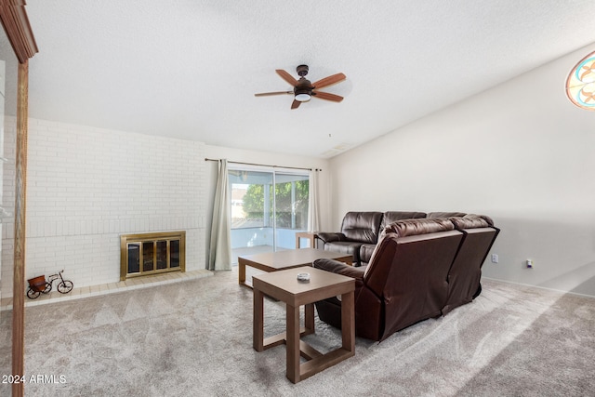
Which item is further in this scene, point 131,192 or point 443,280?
point 131,192

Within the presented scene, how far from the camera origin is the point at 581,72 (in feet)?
11.7

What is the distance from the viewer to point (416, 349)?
217 centimetres

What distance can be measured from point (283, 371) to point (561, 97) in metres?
4.66

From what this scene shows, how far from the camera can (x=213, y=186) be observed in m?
5.23

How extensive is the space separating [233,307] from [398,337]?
172cm

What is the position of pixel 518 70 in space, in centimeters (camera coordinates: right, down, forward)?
(303, -176, 387)

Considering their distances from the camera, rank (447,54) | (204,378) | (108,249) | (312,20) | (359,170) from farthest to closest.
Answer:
(359,170) > (108,249) > (447,54) > (312,20) > (204,378)

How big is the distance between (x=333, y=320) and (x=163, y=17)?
2.89 metres

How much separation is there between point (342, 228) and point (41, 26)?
5.00m

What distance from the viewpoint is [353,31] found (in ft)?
8.96

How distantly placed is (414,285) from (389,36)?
245 centimetres

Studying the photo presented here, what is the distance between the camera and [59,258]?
12.2 ft

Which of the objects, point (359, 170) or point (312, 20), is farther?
point (359, 170)

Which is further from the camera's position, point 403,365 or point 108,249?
point 108,249

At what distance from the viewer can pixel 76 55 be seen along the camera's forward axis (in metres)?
2.53

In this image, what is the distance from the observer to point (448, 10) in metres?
2.65

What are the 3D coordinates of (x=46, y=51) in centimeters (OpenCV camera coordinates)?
(-218, -128, 245)

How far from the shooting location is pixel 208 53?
2.74 metres

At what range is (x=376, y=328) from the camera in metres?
2.18

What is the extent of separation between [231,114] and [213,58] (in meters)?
1.32

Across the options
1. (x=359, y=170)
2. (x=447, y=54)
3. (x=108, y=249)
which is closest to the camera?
(x=447, y=54)

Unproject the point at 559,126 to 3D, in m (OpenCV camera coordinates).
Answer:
(3.41, -0.93, 3.67)
